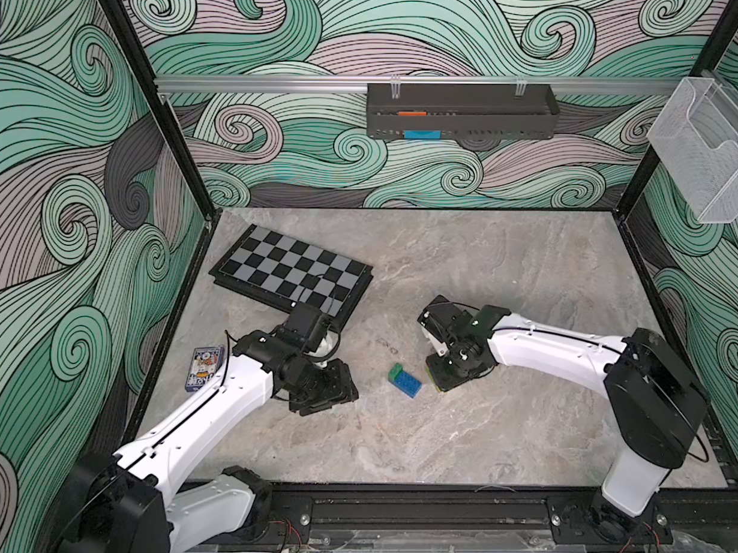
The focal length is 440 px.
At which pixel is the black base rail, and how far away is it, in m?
(312, 517), 0.752 m
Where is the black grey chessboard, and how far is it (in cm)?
(302, 279), 103.3 cm
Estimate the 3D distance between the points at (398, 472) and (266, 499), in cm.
24.8
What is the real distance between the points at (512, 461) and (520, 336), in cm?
36.3
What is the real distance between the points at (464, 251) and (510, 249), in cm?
12.1
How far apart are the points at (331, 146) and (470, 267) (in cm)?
47.2
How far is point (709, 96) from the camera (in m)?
0.897
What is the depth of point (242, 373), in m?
0.542
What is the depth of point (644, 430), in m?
0.469
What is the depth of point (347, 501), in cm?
78.1
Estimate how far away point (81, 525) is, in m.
0.401
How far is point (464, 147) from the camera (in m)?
1.132
